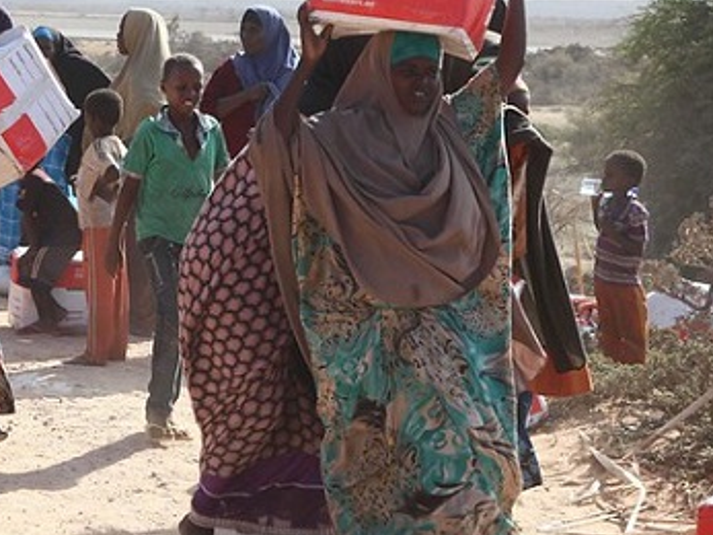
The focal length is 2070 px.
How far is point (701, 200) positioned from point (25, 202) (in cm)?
798

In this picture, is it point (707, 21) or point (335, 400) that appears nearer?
point (335, 400)

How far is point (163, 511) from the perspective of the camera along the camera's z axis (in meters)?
7.33

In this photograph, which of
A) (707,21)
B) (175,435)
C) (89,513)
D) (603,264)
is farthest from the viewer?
(707,21)

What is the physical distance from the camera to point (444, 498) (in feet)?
18.1

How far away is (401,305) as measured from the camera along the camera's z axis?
5538mm

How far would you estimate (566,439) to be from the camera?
908 cm

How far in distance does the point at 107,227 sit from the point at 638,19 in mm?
9562

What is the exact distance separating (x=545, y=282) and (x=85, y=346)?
5038 mm

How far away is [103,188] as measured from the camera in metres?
10.4

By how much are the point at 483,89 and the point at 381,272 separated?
2.29 ft

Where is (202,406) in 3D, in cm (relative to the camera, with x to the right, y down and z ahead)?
(-46, 42, 621)

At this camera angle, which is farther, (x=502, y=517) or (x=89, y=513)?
(x=89, y=513)

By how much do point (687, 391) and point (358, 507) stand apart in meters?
3.41

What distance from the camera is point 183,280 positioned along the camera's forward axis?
6.25m

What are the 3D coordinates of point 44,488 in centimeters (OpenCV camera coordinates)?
(-114, 81, 755)

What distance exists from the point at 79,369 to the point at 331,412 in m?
4.89

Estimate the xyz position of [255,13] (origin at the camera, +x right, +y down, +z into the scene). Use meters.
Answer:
(-0.52, -1.31, 10.65)

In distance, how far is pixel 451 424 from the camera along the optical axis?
554 cm

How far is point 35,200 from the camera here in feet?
37.6

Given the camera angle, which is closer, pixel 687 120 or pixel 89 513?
pixel 89 513

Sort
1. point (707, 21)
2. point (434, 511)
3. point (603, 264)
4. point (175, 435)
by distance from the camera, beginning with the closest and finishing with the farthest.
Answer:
point (434, 511) < point (175, 435) < point (603, 264) < point (707, 21)

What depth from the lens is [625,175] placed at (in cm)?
1032
